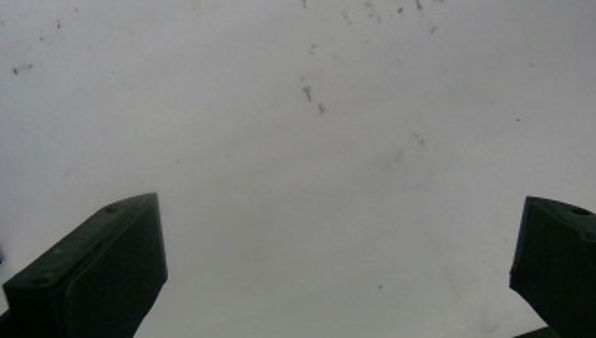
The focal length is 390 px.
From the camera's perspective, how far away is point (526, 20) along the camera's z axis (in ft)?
0.615

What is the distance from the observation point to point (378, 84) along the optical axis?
0.192 metres

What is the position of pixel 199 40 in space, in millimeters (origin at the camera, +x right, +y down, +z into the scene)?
(-47, -61, 189)

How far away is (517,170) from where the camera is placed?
7.78 inches

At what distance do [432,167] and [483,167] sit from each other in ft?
0.084

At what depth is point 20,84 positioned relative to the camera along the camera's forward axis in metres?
0.192

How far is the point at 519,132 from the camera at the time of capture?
195mm

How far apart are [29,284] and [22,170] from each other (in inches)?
6.82

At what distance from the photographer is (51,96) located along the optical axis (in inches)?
7.60

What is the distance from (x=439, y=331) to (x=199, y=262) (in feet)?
0.446

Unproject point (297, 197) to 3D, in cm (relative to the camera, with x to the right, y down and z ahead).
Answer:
(0.0, 1.5, 20.0)

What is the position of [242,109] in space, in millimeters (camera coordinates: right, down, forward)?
(-27, -29, 194)

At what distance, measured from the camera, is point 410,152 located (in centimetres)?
19.7

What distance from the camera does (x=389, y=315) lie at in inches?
8.24

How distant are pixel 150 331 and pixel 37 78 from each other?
14.3cm

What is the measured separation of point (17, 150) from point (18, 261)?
60 mm

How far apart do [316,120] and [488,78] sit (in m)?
0.086

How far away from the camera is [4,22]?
18.8cm
